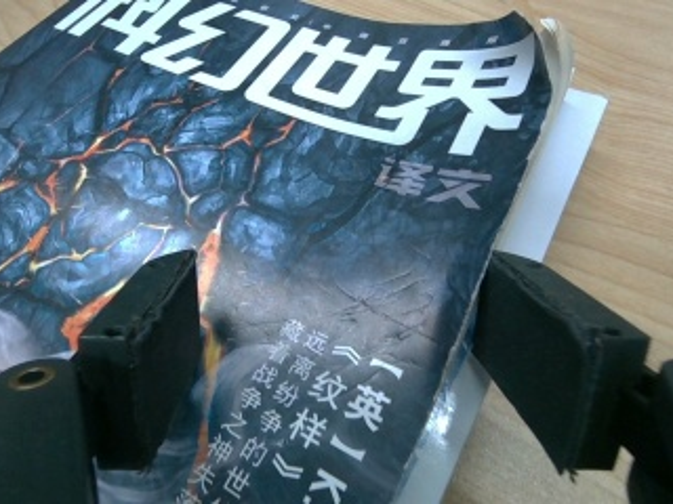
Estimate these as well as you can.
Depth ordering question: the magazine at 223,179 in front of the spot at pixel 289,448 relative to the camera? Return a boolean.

false

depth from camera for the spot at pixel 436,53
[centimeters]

14.8

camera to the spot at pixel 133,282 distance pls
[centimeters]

7.7

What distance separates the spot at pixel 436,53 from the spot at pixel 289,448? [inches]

4.9

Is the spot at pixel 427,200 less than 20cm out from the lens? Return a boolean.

true

